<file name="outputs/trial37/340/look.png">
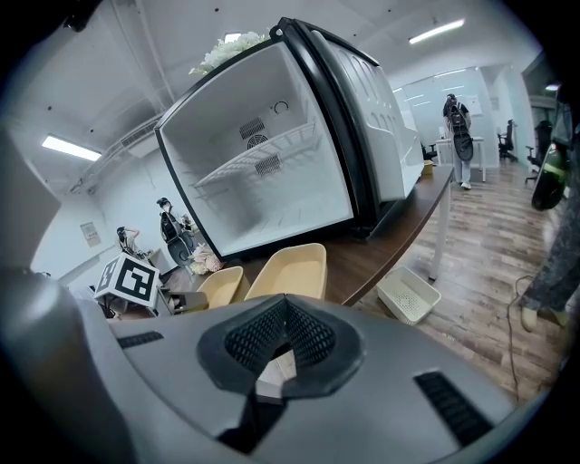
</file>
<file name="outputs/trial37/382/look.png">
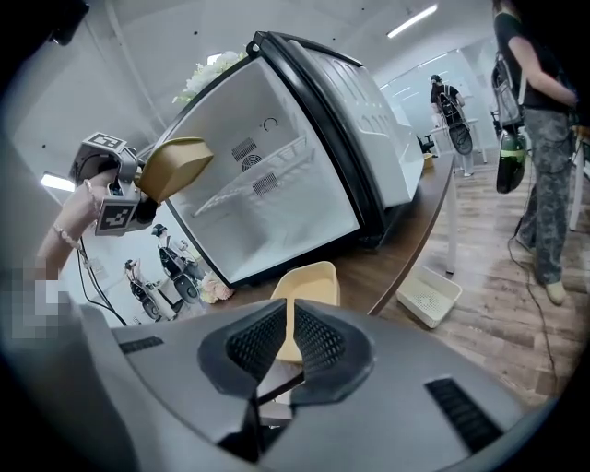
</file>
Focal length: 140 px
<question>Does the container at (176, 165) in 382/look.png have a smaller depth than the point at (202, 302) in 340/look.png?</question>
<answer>yes</answer>
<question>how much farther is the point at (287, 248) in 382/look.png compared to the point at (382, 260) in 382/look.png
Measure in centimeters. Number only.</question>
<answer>13.7</answer>
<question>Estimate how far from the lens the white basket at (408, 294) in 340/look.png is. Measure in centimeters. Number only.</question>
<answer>69.9</answer>
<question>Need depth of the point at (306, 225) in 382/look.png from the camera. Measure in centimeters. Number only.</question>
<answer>44.0</answer>
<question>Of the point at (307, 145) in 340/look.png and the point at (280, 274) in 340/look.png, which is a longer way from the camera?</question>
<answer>point at (307, 145) in 340/look.png</answer>
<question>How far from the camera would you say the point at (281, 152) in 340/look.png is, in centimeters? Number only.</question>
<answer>44.0</answer>
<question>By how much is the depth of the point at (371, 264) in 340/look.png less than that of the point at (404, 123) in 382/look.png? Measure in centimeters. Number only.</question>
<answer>9.7</answer>
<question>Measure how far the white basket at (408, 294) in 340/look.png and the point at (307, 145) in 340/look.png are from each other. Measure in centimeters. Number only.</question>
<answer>107.9</answer>
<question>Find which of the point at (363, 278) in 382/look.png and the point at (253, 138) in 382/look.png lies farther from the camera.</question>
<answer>point at (253, 138) in 382/look.png</answer>
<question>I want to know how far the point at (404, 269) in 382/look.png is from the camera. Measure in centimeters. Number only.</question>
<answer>19.0</answer>
